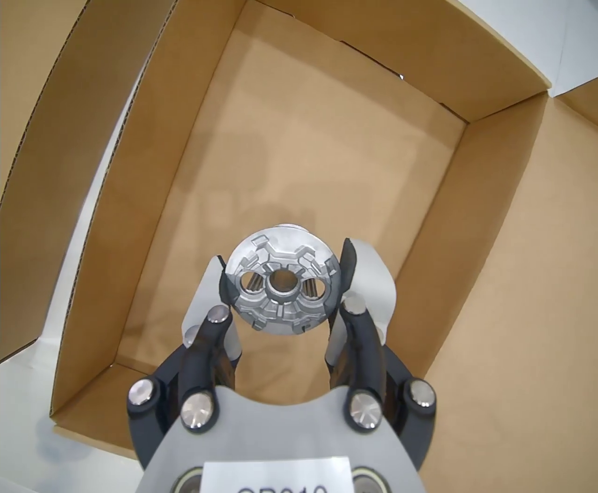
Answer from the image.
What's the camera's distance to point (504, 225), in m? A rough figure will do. 0.16 m
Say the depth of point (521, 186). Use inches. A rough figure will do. 6 in
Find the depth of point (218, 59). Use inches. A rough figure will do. 7 in
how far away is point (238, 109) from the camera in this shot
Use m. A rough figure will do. 0.19 m
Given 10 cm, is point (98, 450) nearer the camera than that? no
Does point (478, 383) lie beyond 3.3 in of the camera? yes
